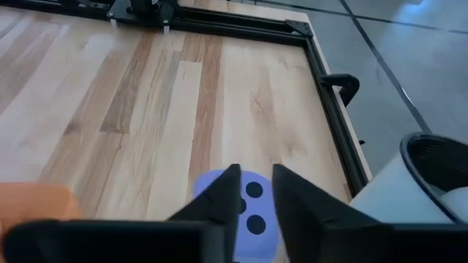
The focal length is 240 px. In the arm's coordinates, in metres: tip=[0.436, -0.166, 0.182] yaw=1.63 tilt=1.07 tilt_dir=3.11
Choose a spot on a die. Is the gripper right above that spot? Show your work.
Die: at (252, 212)
Spot straight below the gripper: below the image
Offset right in the image ≈ 0.024 m
Offset up in the image ≈ 0.027 m
Image right, in the arm's axes = (cos(yaw), sin(yaw)) = (cos(1.63), sin(1.63)) = (-0.059, 0.998)
Image up, in the arm's axes = (-sin(yaw), cos(yaw)) = (-0.998, -0.059)
Move = offset right × image right + offset up × image up = 0.024 × (-0.059, 0.998) + 0.027 × (-0.998, -0.059) = (-0.028, 0.022) m
New position = tip + move = (0.436, -0.166) + (-0.028, 0.022) = (0.408, -0.144) m
Distance to move = √((-0.028)² + 0.022²) = 0.036 m
Lined up (within 0.02 m)? 0.036 ≥ 0.02, so no
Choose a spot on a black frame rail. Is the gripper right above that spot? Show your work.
Black frame rail: at (333, 109)
Spot straight below the gripper: below the image
Offset right in the image ≈ 0.191 m
Offset up in the image ≈ 0.245 m
Image right, in the arm's axes = (cos(yaw), sin(yaw)) = (cos(1.63), sin(1.63)) = (-0.059, 0.998)
Image up, in the arm's axes = (-sin(yaw), cos(yaw)) = (-0.998, -0.059)
Move = offset right × image right + offset up × image up = 0.191 × (-0.059, 0.998) + 0.245 × (-0.998, -0.059) = (-0.256, 0.176) m
New position = tip + move = (0.436, -0.166) + (-0.256, 0.176) = (0.180, 0.010) m
Distance to move = √((-0.256)² + 0.176²) = 0.311 m
Lined up (within 0.02 m)? 0.311 ≥ 0.02, so no
